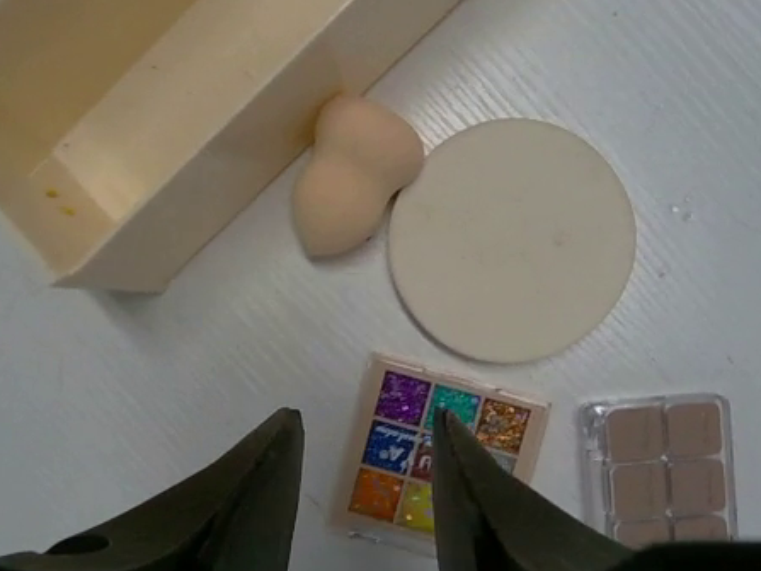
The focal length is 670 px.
### Measured directly from the gripper's fingertips, is the multicoloured palette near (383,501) more than 2.2 in away?
yes

### the move from the multicoloured palette near (383,501) to the beige egg-shaped sponge near (368,152) in camera left/right, up/down, forward/back? Answer in inches.
0.2 to the left, then 4.9 up, then 1.4 back

